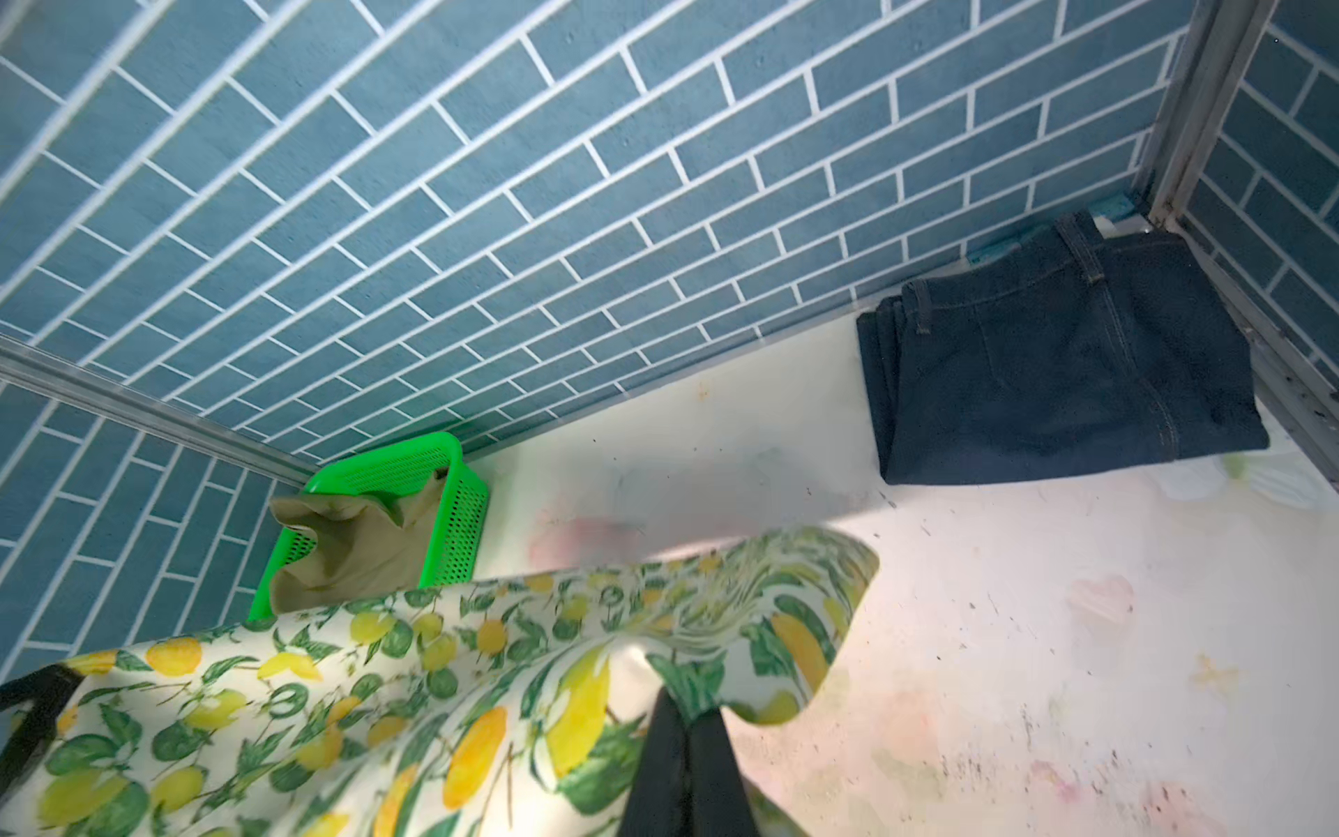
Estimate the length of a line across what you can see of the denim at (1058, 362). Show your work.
Real size ~ 21.4 cm
Edge pixels: (1039, 232), (1075, 474)
Size in pixels = sqrt((1075 - 1039)**2 + (474 - 232)**2) = 245 px
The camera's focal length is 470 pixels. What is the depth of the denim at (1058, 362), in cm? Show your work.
Depth = focal length * real size / size in pixels = 470 * 21.4 / 245 = 41.1 cm
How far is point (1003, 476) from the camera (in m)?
0.409
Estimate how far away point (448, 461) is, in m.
0.693
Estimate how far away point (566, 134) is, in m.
0.416
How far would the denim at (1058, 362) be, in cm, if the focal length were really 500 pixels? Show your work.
Depth = focal length * real size / size in pixels = 500 * 21.4 / 245 = 43.7 cm
